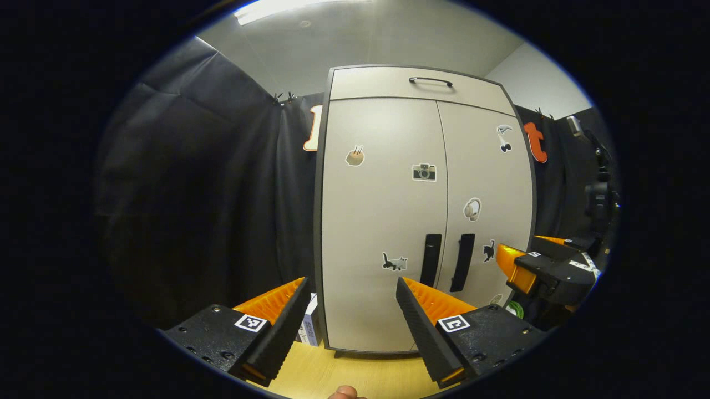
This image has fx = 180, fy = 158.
Depth-wise, the small box at (x=310, y=325) or the pale grey double-door shoe cabinet at (x=388, y=210): which comes first? Answer: The pale grey double-door shoe cabinet.
How far away from the viewer does the surface at (x=461, y=202) sit? Answer: About 31.2 cm.
The black handle at (x=431, y=79) — depth? Answer: About 31.6 cm.
At what distance from the camera does the surface at (x=364, y=156) appear? Answer: About 34.6 cm.
Please report the distance between the lens and the surface at (x=491, y=233). Answer: About 29.6 cm.
